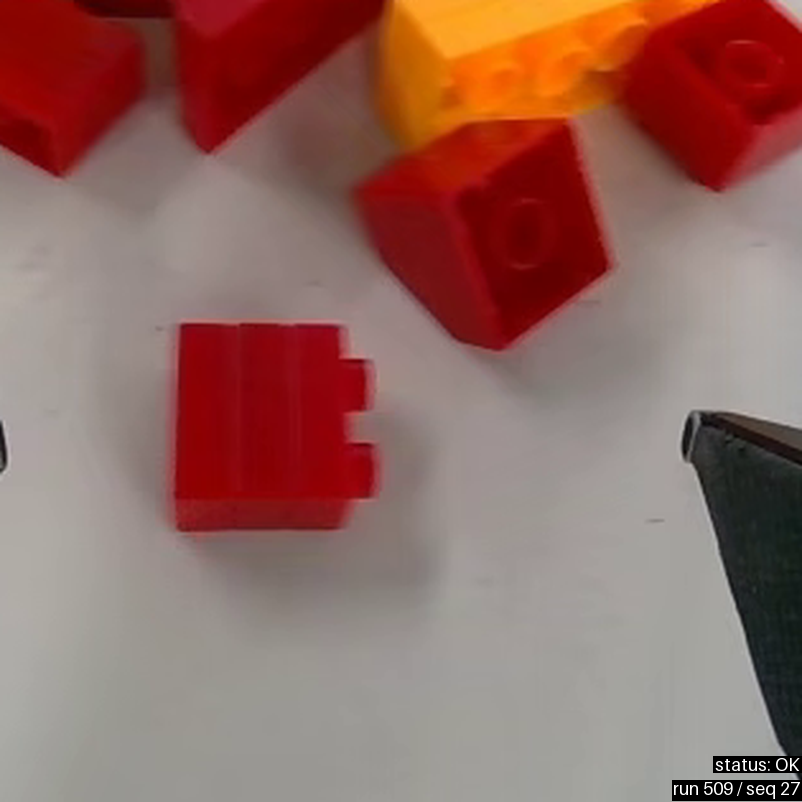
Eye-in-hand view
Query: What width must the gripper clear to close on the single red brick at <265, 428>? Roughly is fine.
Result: 1 inch
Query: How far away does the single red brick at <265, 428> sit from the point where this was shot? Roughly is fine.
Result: 6 inches
